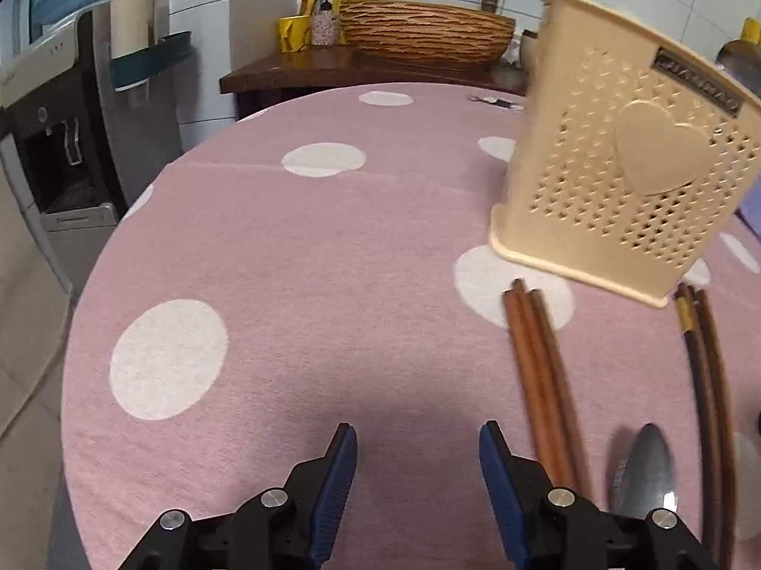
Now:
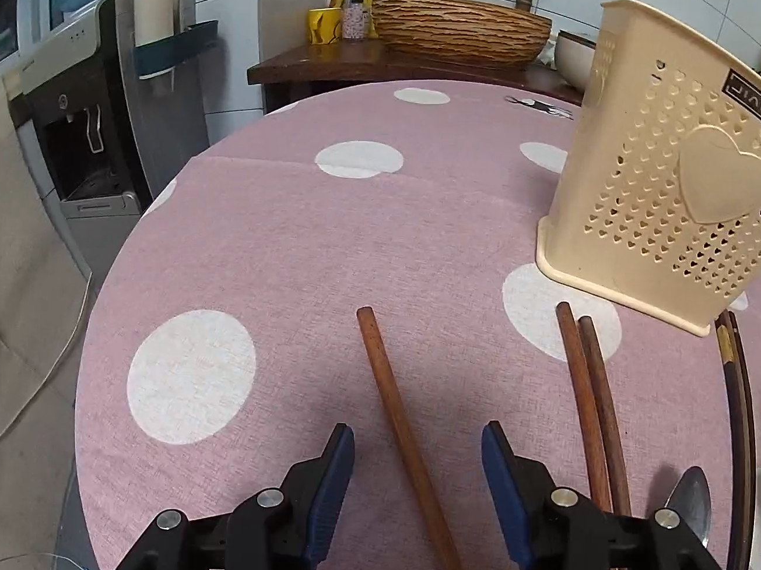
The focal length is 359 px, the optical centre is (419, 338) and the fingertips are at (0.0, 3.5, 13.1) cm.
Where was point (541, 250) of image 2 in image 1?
[493, 232]
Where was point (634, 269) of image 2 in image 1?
[583, 245]
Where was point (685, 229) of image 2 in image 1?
[629, 202]
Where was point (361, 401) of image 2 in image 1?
[323, 371]
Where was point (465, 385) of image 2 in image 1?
[419, 355]
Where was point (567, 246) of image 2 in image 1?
[517, 227]
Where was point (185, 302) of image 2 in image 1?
[163, 294]
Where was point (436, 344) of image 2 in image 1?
[391, 318]
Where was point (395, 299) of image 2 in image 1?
[354, 281]
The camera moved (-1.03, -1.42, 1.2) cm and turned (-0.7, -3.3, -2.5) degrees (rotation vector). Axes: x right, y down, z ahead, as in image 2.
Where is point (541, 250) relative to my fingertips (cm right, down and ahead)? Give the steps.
Same point in image 1: (493, 232)
Lens distortion: too large to triangulate
Estimated depth: about 19.8 cm
Right of the camera: about 7.2 cm
Down from the camera: about -5.2 cm
From the fingertips = (right, down, depth) - fingertips = (7.2, -5.2, 19.8) - (0.0, 3.5, 13.1) = (7.2, -8.7, 6.7) cm
If I closed now, would that point be between the fingertips? no
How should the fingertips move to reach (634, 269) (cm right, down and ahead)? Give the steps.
Same point in image 1: (583, 245)
Lens distortion: large, but it mostly cancels out here
Without the rotation = (583, 245) rotated by (0.7, 3.3, 2.5) degrees = (613, 245)
Parallax in y = 245 - 269 = -24 px
Pixels from centre = 245 - 338 = -93 px
Depth = (focal length * move down - pixels from centre * move ahead) / parallax = (359 * (-1.42) - (-93) * 1.2) / (-24) = (-509.78 - (-111.6)) / (-24) = -398.18 / (-24) = 16.6 cm
Right of the camera: about 11.6 cm
Down from the camera: about -3.7 cm
From the fingertips = (right, down, depth) - fingertips = (11.6, -3.7, 16.6) - (0.0, 3.5, 13.1) = (11.6, -7.2, 3.5) cm
If I closed now, would that point be between the fingertips? no
